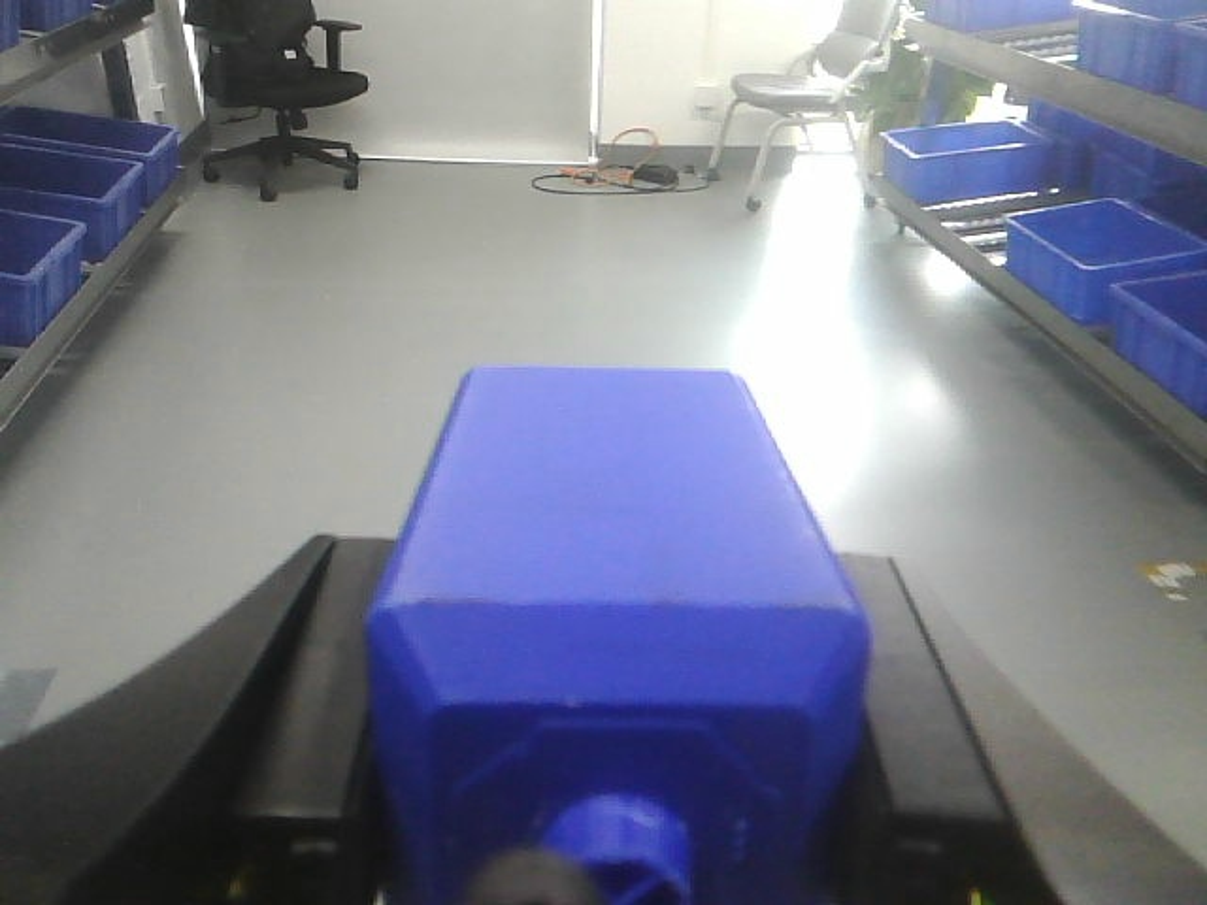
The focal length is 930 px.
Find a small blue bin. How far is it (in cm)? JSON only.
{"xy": [957, 161], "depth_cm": 293.6}
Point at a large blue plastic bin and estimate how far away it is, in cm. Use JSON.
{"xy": [617, 623], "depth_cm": 7.6}
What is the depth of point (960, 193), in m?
2.981
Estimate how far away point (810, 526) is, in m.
0.090
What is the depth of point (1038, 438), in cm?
212.2
